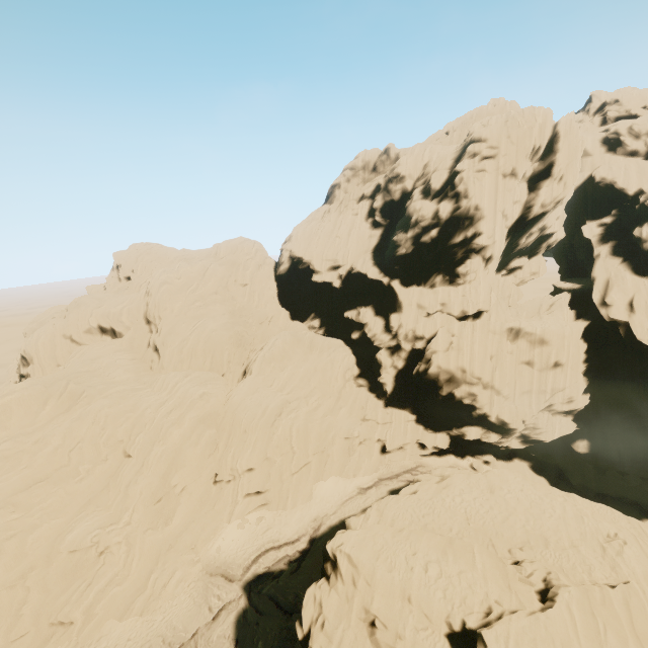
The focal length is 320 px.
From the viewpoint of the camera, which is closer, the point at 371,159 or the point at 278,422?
the point at 278,422

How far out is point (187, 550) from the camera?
28.8 metres

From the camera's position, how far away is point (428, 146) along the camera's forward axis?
1821 inches

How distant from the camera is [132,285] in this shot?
51.0 metres

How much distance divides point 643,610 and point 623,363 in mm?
27742

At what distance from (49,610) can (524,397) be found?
4703cm

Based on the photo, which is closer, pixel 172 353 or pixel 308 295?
pixel 172 353

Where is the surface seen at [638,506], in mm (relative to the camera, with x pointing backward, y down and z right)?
(-34625, 19531, 33597)

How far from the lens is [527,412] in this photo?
36531mm

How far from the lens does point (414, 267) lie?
40844 mm

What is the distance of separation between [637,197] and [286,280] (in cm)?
4988

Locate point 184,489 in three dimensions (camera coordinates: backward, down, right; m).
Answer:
(-31.05, 15.86, -13.34)

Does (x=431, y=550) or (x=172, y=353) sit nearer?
(x=431, y=550)

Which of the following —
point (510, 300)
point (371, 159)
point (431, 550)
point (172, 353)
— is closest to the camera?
point (431, 550)

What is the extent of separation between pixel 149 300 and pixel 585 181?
65587 mm

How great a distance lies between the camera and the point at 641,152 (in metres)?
44.7

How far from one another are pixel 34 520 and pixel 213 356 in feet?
71.0

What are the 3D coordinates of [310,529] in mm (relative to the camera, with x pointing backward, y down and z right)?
(-32062, 20290, -1353)

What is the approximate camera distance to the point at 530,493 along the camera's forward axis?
25.0 metres

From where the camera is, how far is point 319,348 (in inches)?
1813

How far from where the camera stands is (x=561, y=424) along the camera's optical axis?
1441 inches

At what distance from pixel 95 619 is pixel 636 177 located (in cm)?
7381

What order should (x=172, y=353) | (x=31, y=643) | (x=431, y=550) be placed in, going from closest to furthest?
1. (x=431, y=550)
2. (x=31, y=643)
3. (x=172, y=353)
